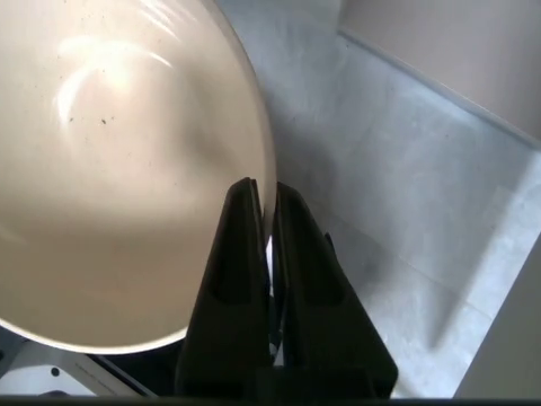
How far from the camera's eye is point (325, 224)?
0.710 m

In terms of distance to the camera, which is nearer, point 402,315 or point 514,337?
point 514,337

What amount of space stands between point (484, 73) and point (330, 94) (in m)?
0.238

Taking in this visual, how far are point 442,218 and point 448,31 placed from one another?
31.9 cm

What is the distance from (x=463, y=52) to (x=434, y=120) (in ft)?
0.516

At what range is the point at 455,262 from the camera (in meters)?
0.698

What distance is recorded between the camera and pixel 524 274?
0.545 m

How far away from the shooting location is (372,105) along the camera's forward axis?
681 mm

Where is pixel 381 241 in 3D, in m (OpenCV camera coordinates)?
(0.204, 0.072, 0.702)

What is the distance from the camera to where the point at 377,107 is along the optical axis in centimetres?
68.1

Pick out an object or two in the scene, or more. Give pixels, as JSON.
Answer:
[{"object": "bowl", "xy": [70, 158]}]

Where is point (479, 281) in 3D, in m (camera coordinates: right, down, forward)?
(0.376, 0.142, 0.696)

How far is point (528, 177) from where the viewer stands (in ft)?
2.220

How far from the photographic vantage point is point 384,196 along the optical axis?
2.283 ft

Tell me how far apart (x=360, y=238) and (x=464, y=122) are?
0.274 m

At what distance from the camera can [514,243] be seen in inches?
27.13
